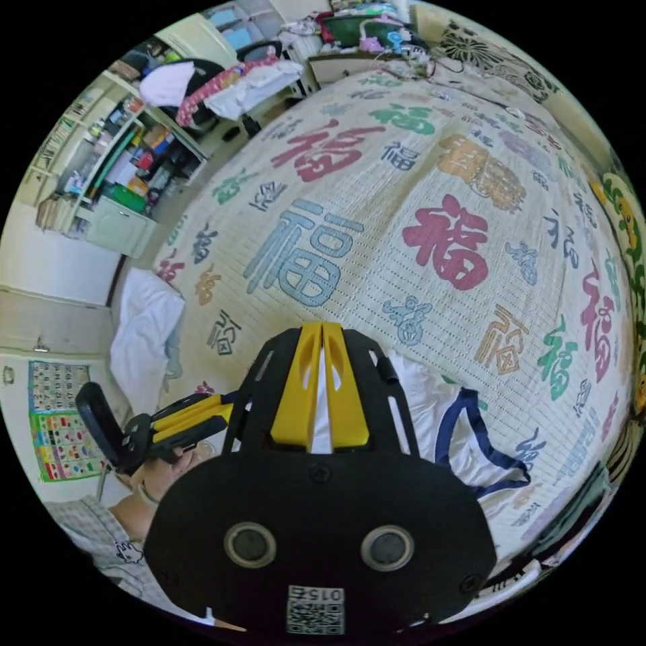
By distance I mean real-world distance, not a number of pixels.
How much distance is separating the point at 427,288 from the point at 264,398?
192 millimetres

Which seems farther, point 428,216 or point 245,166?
point 245,166

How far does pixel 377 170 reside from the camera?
0.213 meters

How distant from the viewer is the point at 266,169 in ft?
0.899

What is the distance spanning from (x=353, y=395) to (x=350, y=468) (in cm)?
3.1

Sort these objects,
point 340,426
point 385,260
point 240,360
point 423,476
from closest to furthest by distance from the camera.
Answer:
point 423,476 → point 340,426 → point 385,260 → point 240,360

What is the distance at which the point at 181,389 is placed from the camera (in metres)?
0.270

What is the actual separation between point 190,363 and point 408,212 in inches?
15.28

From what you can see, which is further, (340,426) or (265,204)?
(265,204)

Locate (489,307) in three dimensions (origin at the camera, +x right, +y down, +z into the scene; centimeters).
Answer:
(18.8, -2.0, 16.1)

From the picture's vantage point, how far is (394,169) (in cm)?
20.6

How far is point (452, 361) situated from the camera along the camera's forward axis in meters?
0.169

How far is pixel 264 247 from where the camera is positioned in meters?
0.246

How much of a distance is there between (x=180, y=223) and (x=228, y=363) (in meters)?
0.364

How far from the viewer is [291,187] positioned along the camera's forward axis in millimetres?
249

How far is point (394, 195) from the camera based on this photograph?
7.96 inches

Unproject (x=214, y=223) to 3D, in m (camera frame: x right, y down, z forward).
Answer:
(-0.197, -0.191, 0.288)

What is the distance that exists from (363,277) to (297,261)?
3.32 inches

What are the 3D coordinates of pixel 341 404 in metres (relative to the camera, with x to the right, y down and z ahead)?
(0.008, 0.030, 0.069)

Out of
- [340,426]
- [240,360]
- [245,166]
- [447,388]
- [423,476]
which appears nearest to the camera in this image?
[423,476]

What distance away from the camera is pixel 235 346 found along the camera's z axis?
0.794ft

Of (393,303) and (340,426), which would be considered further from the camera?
(393,303)

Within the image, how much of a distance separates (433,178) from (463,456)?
35.6 cm
